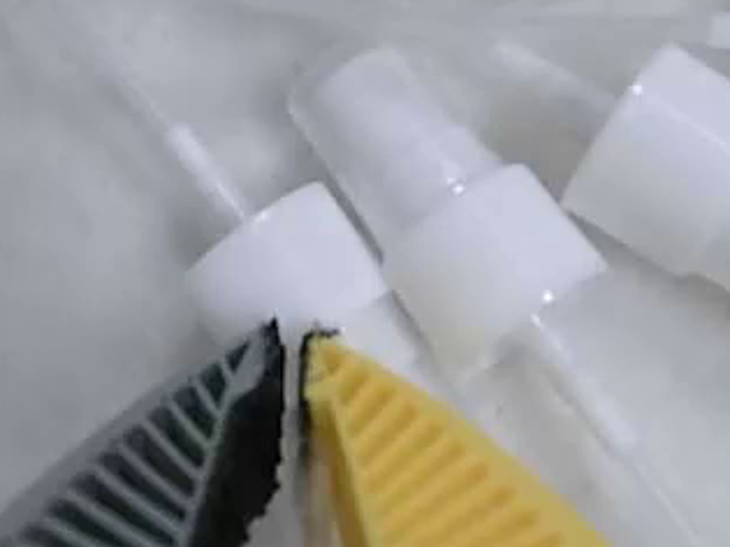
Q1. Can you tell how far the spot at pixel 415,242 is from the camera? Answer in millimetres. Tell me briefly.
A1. The range from the camera to the spot at pixel 415,242 is 133 millimetres.

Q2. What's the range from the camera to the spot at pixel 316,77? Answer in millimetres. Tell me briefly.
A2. The spot at pixel 316,77 appears at a camera distance of 145 millimetres.

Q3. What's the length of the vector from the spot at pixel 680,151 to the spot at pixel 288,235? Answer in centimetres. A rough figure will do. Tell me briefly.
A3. The distance from the spot at pixel 680,151 to the spot at pixel 288,235 is 5 centimetres.

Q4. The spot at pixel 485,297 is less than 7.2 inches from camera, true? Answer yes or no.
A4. Yes.

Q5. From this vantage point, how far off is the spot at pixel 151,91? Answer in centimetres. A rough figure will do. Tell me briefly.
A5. Seen from the camera, the spot at pixel 151,91 lies at a depth of 15 centimetres.

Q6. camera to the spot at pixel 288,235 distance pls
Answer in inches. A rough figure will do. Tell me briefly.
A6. The spot at pixel 288,235 lies at roughly 5 inches from the camera.

